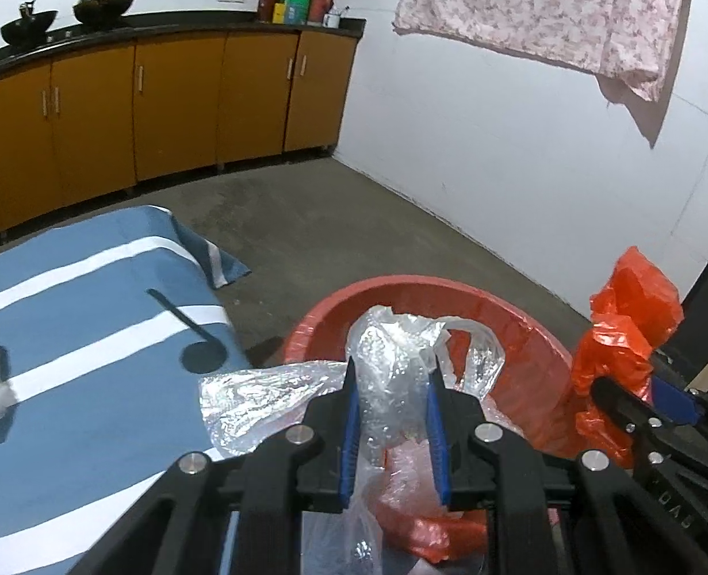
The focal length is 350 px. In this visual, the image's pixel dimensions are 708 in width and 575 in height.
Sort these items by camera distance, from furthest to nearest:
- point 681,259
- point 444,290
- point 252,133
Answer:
point 252,133 > point 681,259 > point 444,290

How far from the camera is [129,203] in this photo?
1.35 m

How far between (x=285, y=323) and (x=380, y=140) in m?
1.20

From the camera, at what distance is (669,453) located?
0.296 ft

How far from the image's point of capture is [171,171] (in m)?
1.45

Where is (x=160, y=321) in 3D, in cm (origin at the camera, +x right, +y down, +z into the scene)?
(-16.4, 2.9, 26.7)

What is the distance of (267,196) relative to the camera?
155.7 centimetres

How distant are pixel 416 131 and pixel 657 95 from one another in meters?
1.10

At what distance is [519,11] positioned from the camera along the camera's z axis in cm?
94.1

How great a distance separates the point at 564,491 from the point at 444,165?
1.60m

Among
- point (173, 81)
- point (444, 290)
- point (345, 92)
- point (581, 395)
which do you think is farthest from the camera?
point (345, 92)

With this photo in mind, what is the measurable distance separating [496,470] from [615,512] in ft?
0.09

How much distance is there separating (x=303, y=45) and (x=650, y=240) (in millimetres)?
1746

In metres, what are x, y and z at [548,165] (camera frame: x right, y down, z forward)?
(0.720, -0.461, 1.128)

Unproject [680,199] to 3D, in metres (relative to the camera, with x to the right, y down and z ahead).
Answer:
(1.069, -0.295, 0.767)

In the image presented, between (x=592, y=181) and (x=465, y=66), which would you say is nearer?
(x=592, y=181)

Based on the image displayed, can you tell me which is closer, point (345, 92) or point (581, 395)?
point (581, 395)

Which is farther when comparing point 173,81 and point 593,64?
point 173,81

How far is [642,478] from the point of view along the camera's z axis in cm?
8.6

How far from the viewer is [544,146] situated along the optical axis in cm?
111.3

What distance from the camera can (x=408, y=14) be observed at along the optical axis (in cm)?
129.5

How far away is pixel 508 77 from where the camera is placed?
1.11 meters
